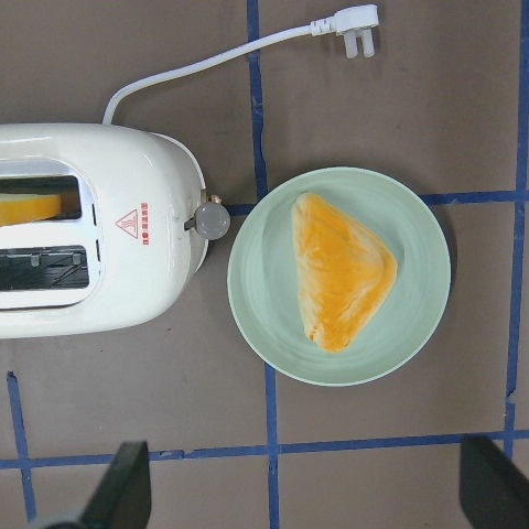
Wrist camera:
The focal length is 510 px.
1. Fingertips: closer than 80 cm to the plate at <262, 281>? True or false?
true
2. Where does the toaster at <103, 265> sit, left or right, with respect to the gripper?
The toaster at <103, 265>? left.
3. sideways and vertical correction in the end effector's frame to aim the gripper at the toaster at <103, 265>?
Shift 11.1 cm to the left and 4.4 cm up.
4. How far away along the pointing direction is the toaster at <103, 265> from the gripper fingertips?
15.7 cm or so.
